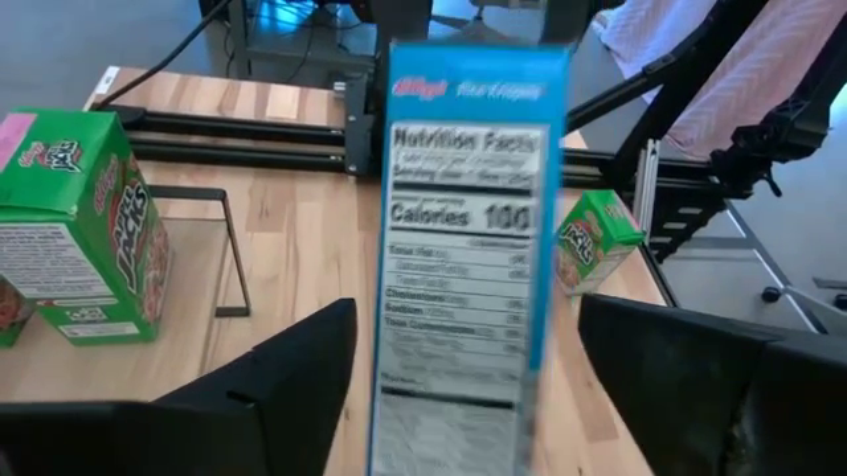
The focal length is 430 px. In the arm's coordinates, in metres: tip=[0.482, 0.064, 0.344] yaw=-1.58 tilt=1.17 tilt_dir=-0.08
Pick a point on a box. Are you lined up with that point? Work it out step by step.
Box: at (84, 236)
Spot straight below the gripper: (467, 316)
Offset right in the image ≈ -0.148 m
Offset up in the image ≈ 0.065 m
Image right, in the arm's axes = (cos(yaw), sin(yaw)) = (cos(-1.58), sin(-1.58)) = (-0.009, -1.000)
Image up, in the arm's axes = (-sin(yaw), cos(yaw)) = (1.000, -0.009)
Move = offset right × image right + offset up × image up = -0.148 × (-0.009, -1.000) + 0.065 × (1.000, -0.009) = (0.066, 0.147) m
Target = tip + move = (0.482, 0.064) + (0.066, 0.147) = (0.548, 0.211) m
Distance to move = √(0.066² + 0.147²) = 0.161 m
Lined up (within 0.02 m)? 0.161 ≥ 0.02, so no
